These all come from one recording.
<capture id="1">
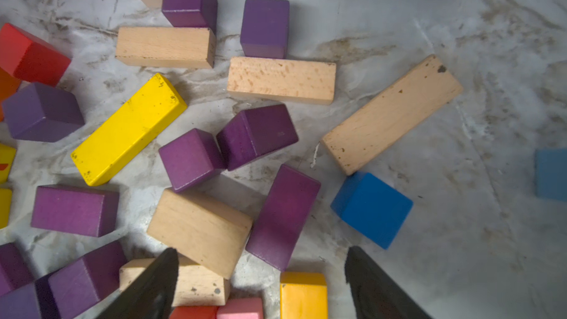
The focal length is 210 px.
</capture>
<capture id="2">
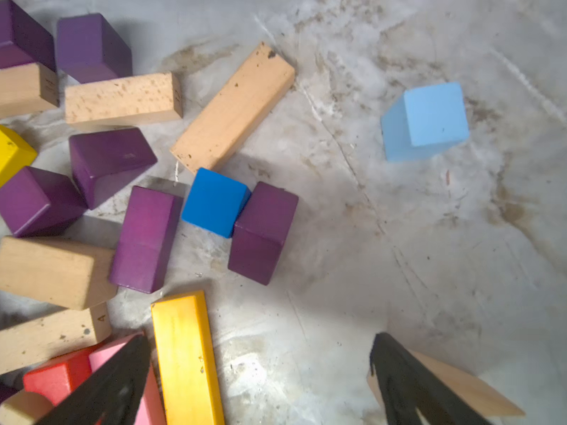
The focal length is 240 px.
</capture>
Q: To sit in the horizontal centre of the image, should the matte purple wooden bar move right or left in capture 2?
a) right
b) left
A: a
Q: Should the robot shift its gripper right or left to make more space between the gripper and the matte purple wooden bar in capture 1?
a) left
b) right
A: b
